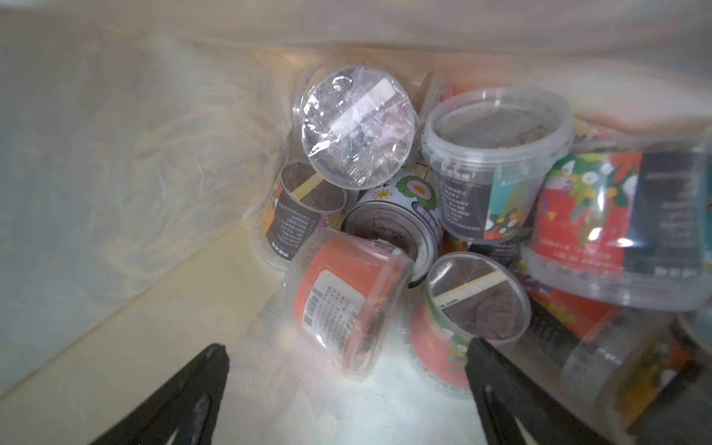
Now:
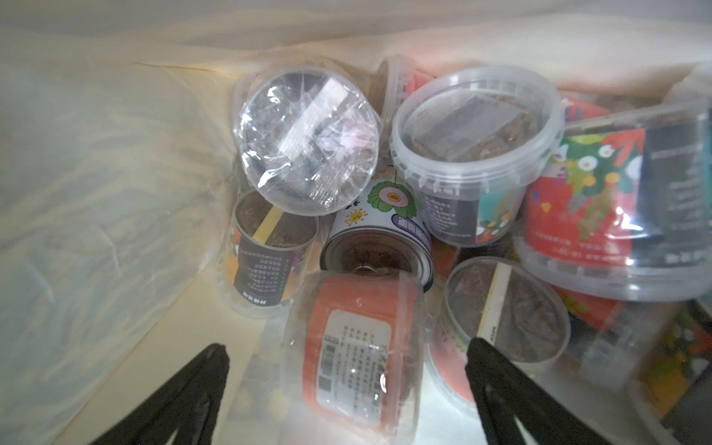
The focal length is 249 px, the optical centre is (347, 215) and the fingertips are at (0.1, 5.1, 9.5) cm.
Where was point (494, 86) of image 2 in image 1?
[519, 104]
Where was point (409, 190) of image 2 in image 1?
[434, 187]
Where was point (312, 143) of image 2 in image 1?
[359, 128]
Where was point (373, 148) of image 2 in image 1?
[407, 142]
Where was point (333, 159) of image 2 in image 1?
[373, 145]
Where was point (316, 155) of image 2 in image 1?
[360, 138]
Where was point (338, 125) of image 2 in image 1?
[382, 117]
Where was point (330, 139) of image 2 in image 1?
[374, 128]
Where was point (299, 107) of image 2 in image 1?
[354, 97]
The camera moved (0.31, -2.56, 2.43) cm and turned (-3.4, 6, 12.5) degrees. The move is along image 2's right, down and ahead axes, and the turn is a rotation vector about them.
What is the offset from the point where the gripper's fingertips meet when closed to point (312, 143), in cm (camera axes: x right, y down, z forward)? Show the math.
Same point in image 1: (359, 128)
Lens distortion: small, but non-square pixels can throw off triangulation
Depth by eye ~ 13.0 cm
Right of the camera ~ -1.8 cm
Down from the camera ~ -3.5 cm
From the fingertips = (right, down, depth) - fingertips = (-1.8, -3.5, 13.0) - (0.1, 5.1, 9.5) = (-1.9, -8.6, 3.5) cm
Between the fingers? no
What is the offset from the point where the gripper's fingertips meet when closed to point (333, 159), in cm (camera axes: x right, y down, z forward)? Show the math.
Same point in image 1: (373, 145)
Lens distortion: small
With the camera's turn undone = (373, 145) rotated by (3.4, -6, -12.5) degrees = (330, 128)
Disparity in y = 128 - 159 = -31 px
Pixels from centre = 128 - 215 = -87 px
Depth = (focal length * move down - pixels from centre * move ahead) / disparity = (249 * (-2.56) - (-87) * 2.43) / (-31) = (-637.44 - (-211.41)) / (-31) = -426.03 / (-31) = 13.7 cm
Right of the camera ~ -0.8 cm
Down from the camera ~ -2.8 cm
From the fingertips = (right, down, depth) - fingertips = (-0.8, -2.8, 13.7) - (0.1, 5.1, 9.5) = (-0.9, -7.9, 4.2) cm
Between the fingers? no
